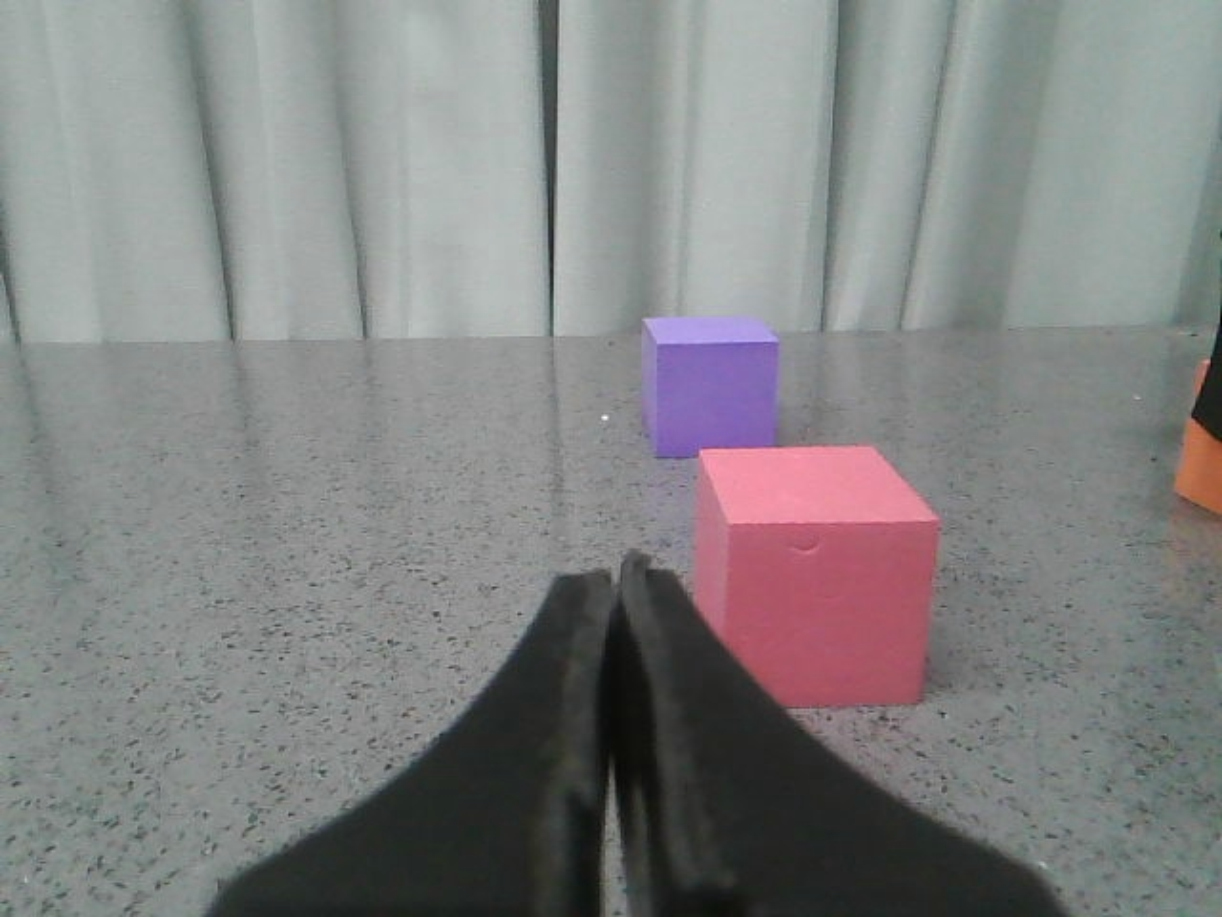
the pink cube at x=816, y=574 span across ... 3.0in
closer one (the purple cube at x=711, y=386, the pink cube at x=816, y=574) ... the pink cube
